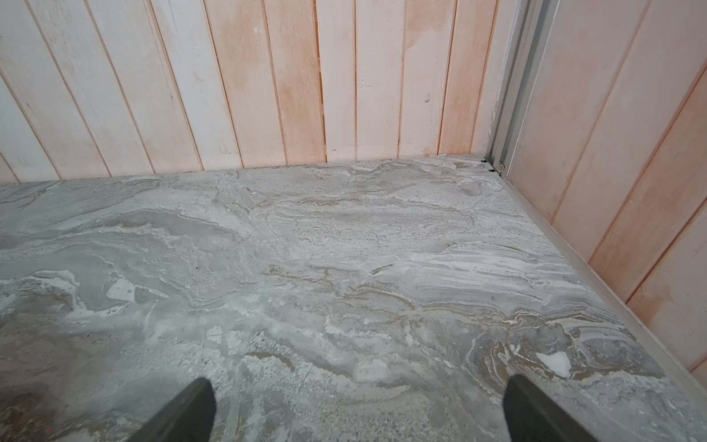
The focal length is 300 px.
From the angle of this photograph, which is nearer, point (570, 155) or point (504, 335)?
point (504, 335)

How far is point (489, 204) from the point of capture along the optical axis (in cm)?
35.6

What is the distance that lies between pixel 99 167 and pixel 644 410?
2.231 feet

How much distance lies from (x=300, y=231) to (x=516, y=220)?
0.791 feet

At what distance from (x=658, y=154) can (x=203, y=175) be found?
0.516 metres

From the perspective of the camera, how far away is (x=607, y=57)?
30.9 centimetres

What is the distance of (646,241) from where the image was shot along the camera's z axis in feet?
0.914

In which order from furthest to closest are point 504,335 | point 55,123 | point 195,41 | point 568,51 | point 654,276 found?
point 55,123 → point 195,41 → point 568,51 → point 654,276 → point 504,335

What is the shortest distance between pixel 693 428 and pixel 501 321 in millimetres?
112

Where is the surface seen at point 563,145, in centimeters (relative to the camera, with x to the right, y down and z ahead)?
(26.4, -8.8, 37.1)

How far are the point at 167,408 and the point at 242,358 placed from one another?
15.7 cm

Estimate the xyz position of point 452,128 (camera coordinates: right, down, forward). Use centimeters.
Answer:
(15.8, -13.8, 47.7)

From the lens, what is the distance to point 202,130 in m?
0.458

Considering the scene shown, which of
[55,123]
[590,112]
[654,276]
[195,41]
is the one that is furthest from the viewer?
[55,123]

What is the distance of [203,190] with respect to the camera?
401mm

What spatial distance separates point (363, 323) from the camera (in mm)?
238

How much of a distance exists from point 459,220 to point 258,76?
329 mm

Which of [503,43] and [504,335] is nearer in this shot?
[504,335]

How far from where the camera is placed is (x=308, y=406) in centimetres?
19.3

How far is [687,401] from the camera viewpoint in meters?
0.187

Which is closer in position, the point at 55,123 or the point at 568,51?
the point at 568,51

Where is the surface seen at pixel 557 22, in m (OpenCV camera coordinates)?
(0.254, -0.231, 0.368)

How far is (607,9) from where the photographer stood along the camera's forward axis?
1.005 ft
